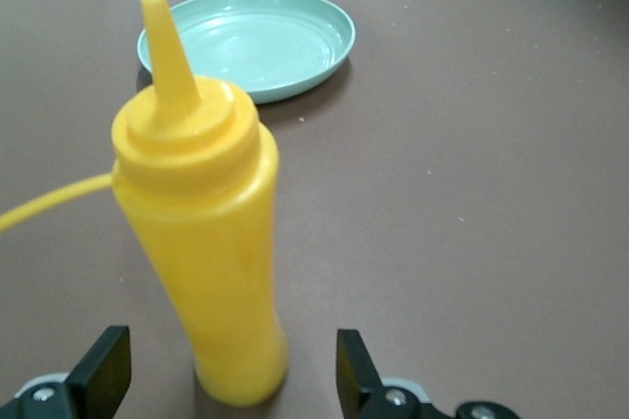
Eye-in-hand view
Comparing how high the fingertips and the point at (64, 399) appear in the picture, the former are higher.
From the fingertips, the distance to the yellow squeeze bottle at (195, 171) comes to 0.087 m.
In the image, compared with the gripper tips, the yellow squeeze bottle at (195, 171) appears higher.
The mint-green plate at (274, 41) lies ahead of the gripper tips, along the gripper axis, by 0.286 m.
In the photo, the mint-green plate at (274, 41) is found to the right of the gripper.
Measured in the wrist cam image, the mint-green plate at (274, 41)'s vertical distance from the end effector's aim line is 0.165 m up.
